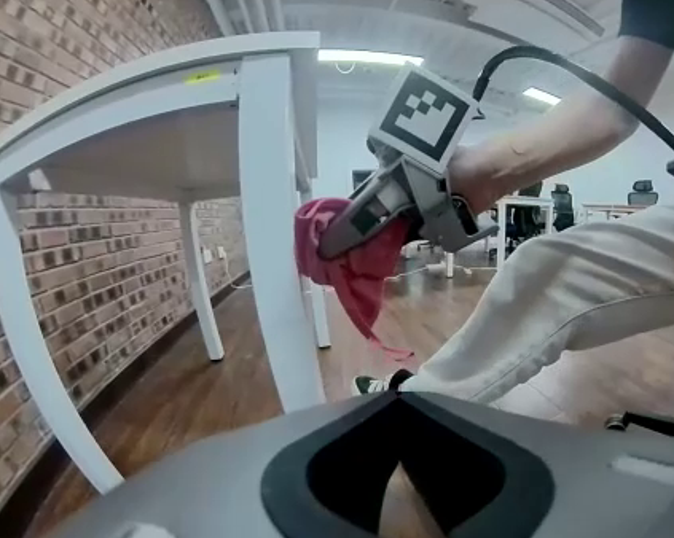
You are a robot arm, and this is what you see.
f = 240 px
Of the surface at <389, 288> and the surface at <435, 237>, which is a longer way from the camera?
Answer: the surface at <389, 288>
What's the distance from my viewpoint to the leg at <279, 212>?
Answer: 0.239 m
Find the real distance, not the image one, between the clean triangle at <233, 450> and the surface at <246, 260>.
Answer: This image doesn't seem to have a clean triangle in it.
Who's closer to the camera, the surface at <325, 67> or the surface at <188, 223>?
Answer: the surface at <188, 223>
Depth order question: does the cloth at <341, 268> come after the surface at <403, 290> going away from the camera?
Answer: nope
